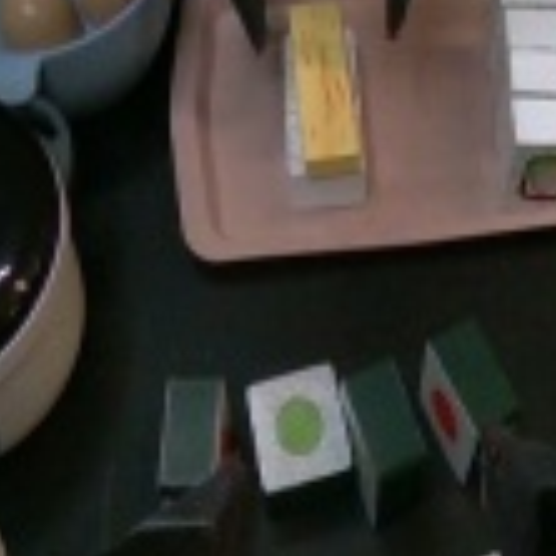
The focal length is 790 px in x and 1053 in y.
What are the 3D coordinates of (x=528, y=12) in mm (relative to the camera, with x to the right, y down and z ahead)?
(145, -115, 452)

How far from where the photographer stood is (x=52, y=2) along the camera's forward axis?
1.494 feet

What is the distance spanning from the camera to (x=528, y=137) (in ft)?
1.364

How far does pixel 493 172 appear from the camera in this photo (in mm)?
447

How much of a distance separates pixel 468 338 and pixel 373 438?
0.060m

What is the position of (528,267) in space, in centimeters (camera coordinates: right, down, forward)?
(13.7, -0.4, 42.1)

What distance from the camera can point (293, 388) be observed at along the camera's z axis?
1.220 feet

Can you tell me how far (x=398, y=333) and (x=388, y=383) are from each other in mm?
51

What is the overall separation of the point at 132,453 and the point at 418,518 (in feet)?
0.458

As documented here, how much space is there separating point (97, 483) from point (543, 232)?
0.256 metres

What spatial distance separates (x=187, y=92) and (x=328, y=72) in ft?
0.274

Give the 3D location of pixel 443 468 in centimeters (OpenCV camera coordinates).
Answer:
(8.0, 6.9, 37.0)

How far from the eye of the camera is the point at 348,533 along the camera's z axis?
359 mm

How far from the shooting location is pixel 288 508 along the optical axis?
1.189ft

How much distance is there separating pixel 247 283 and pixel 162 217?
0.058 m

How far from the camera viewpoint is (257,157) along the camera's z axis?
1.508 feet

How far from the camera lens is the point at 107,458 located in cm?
38.5

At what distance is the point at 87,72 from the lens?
17.08 inches
